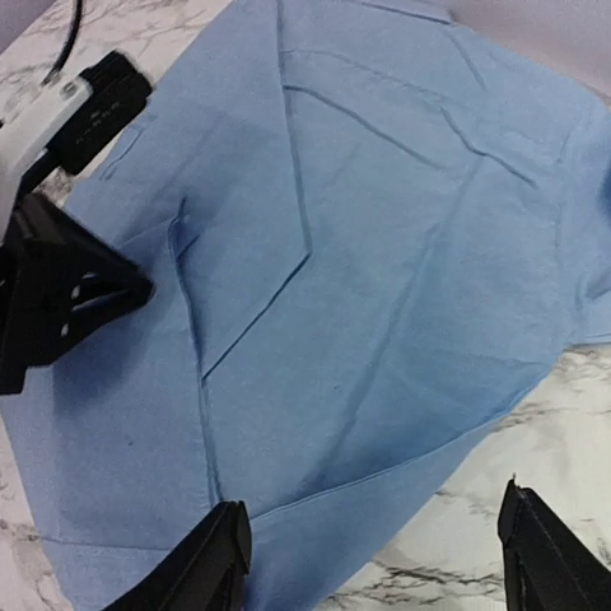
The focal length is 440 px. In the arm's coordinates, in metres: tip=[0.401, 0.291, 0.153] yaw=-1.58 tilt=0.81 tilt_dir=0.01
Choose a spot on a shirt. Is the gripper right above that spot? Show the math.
Shirt: pixel (376, 210)
Spot straight below the gripper: (369, 488)
Offset right in the picture ≈ 0.008 m
Offset up in the picture ≈ 0.170 m
Picture right, in the arm's axes = (cos(yaw), sin(yaw)) = (cos(-1.58), sin(-1.58)) = (-0.009, -1.000)
Picture up, in the arm's axes = (-sin(yaw), cos(yaw)) = (1.000, -0.009)
Move = offset right · picture right + offset up · picture up = 0.008 · (-0.009, -1.000) + 0.170 · (1.000, -0.009) = (0.170, -0.010) m
Goal = tip + move = (0.401, 0.291) + (0.170, -0.010) = (0.571, 0.281) m
Length of the move = √(0.170² + (-0.010)²) = 0.170 m
Lined up (within 0.02 m)? 0.170 ≥ 0.02, so no
